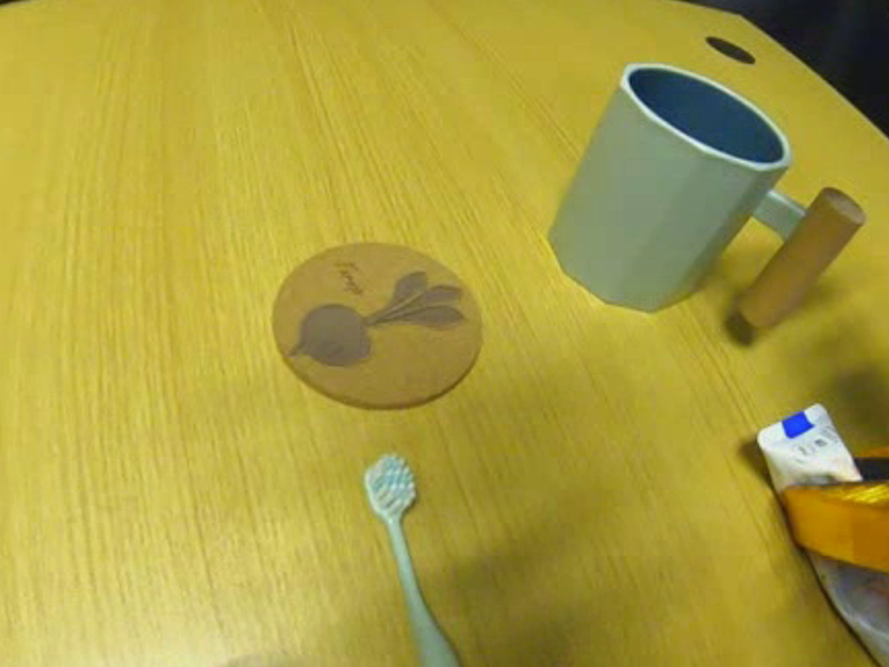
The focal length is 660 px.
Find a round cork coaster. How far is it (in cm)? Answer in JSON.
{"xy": [379, 322], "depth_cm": 24.6}
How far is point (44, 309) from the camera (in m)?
0.236
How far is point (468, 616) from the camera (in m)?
0.196
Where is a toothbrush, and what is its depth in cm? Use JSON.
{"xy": [387, 476], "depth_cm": 21.3}
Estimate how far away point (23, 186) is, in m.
0.271
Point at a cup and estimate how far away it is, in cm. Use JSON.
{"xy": [682, 163], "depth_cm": 20.1}
